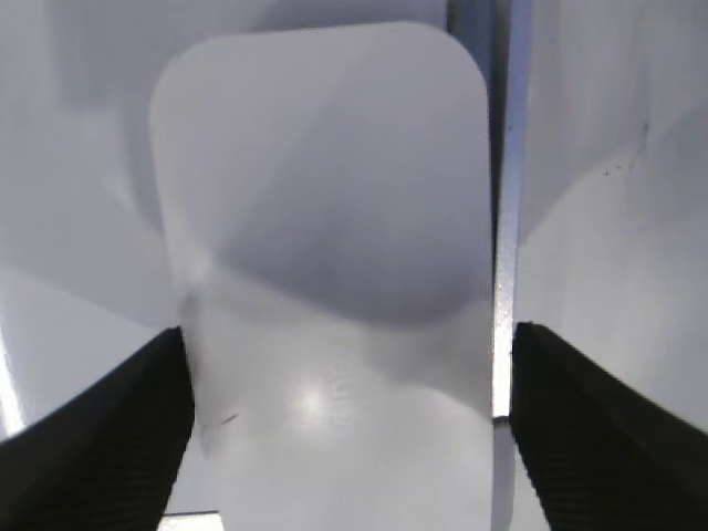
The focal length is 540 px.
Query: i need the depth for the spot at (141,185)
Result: Roughly 13 cm.
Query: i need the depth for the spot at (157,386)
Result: Roughly 10 cm.
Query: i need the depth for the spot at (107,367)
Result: Roughly 15 cm.
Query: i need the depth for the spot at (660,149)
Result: Roughly 14 cm.
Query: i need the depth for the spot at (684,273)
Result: Roughly 15 cm.
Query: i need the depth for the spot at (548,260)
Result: Roughly 15 cm.
